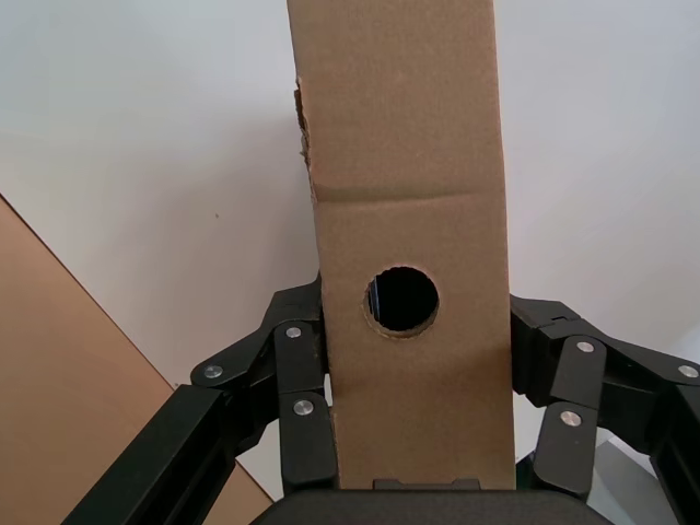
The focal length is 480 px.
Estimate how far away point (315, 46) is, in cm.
12.0
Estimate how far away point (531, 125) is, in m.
0.32
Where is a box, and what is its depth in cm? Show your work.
Pixel: (397, 95)
Edges: (318, 249), (505, 237)
Size in pixels = √((505 − 318)² + (249 − 237)²) = 187 px
Real size ≈ 5.1 cm
Distance = focal length × real size / size in pixels = 480 × 5.1 / 187 = 13.1 cm
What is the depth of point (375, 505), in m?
0.07
